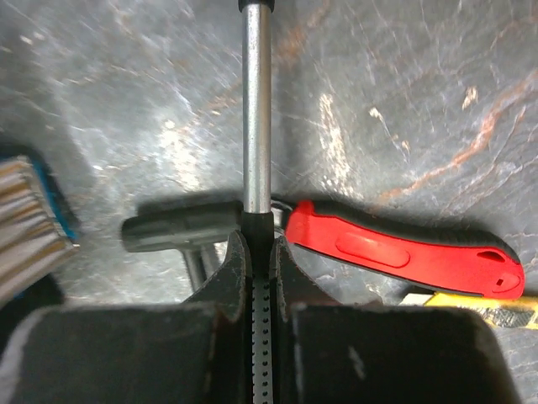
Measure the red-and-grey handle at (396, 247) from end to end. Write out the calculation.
Actual size: about 13.9 cm
Opposite edges: (286, 226), (524, 273)
Size in the image = sqrt((524 - 286)^2 + (273 - 226)^2) = 243 px
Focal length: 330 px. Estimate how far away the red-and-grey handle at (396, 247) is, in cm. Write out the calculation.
Depth = focal length * actual size / size in the image = 330 * 13.9 / 243 = 18.9 cm
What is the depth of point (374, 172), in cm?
18.8
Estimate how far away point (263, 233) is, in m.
0.14
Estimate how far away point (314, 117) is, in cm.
17.7
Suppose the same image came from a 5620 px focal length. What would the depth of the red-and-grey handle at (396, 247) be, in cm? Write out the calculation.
Depth = focal length * actual size / size in the image = 5620 * 13.9 / 243 = 321.5 cm
